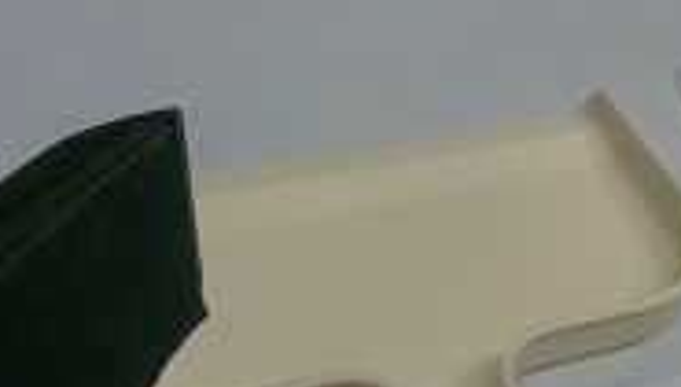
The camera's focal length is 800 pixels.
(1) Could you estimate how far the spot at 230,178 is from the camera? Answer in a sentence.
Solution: It's roughly 0.269 m from the lens.
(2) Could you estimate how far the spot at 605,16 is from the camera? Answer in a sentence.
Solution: It's roughly 0.343 m from the lens.
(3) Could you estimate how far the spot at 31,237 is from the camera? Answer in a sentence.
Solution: It's roughly 0.069 m from the lens.
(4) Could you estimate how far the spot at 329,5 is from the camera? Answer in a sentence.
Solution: It's roughly 0.360 m from the lens.
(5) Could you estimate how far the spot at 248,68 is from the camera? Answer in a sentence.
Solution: It's roughly 0.326 m from the lens.
